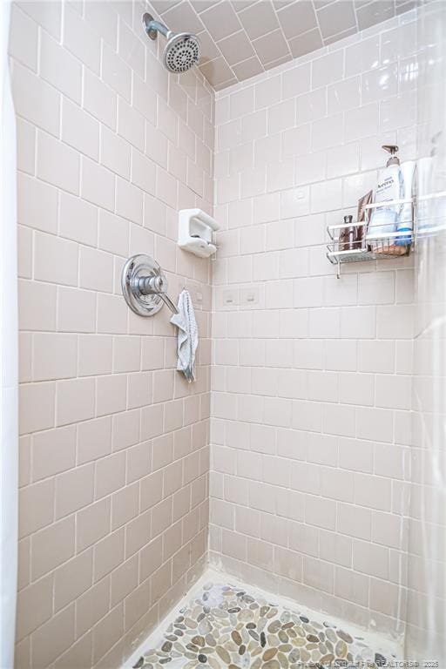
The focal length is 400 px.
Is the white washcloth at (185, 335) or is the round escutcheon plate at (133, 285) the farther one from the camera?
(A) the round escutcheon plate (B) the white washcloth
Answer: (B)
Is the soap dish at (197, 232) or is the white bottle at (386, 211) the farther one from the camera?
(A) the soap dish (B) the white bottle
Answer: (A)
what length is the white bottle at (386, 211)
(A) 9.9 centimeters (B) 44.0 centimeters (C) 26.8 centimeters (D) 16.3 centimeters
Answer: (C)
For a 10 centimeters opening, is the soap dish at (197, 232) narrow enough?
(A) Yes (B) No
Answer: (B)
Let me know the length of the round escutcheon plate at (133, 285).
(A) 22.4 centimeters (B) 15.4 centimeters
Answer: (B)
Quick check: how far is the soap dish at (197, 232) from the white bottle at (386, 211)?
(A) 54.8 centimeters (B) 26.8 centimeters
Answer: (A)
